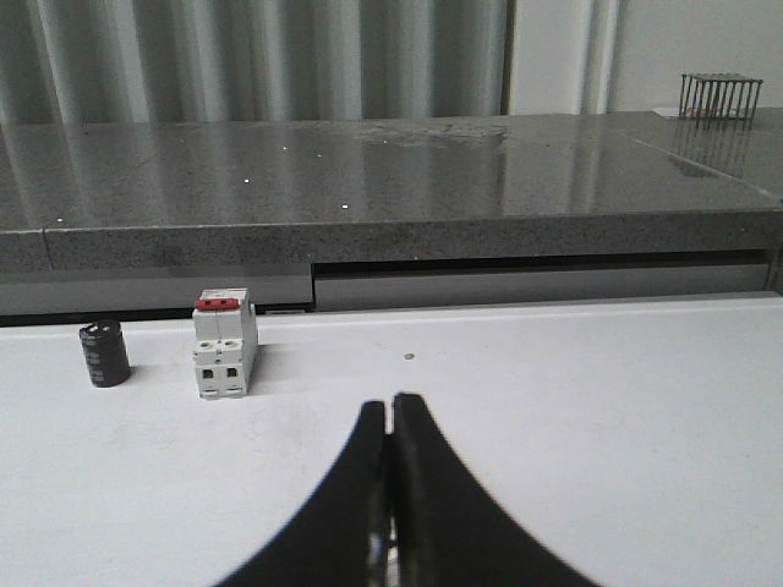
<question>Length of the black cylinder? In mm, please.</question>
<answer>About 51 mm, I think.</answer>
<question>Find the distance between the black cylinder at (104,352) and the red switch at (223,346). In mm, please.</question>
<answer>roughly 98 mm</answer>
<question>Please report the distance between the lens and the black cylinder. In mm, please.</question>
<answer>The depth is 470 mm.</answer>
